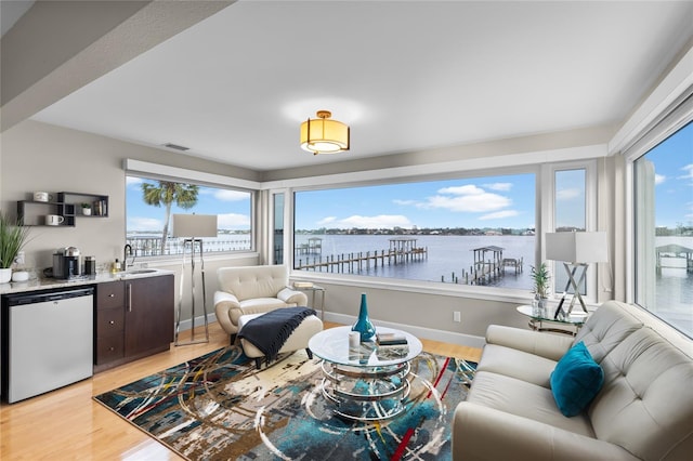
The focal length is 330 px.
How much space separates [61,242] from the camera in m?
3.36

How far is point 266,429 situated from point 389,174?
3270 mm

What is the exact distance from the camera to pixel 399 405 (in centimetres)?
255

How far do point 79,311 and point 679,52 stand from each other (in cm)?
484

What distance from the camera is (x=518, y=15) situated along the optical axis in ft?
5.40

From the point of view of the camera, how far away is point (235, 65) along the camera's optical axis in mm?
2154

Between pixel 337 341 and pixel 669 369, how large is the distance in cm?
212

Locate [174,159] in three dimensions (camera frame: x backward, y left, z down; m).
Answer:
(-4.42, 2.33, -0.96)

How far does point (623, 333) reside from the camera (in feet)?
6.03

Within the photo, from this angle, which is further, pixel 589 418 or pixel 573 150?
pixel 573 150

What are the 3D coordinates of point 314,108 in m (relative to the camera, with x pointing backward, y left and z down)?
(-2.87, 0.28, -1.07)

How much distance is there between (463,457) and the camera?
55.7 inches

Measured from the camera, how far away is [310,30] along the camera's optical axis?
5.86 feet

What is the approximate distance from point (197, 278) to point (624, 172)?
518cm

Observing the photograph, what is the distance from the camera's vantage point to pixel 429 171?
4160mm

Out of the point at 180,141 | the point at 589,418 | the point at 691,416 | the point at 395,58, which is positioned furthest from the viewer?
the point at 180,141

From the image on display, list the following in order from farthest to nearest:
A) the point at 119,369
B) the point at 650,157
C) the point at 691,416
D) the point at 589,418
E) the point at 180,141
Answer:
the point at 180,141, the point at 119,369, the point at 650,157, the point at 589,418, the point at 691,416

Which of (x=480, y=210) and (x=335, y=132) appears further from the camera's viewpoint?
(x=480, y=210)

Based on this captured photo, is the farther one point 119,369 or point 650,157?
point 119,369

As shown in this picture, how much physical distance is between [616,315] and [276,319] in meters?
2.79

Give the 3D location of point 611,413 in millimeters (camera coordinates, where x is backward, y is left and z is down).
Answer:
(-1455, -1182, 819)

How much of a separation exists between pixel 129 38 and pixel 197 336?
3.84m

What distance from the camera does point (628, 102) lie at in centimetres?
268
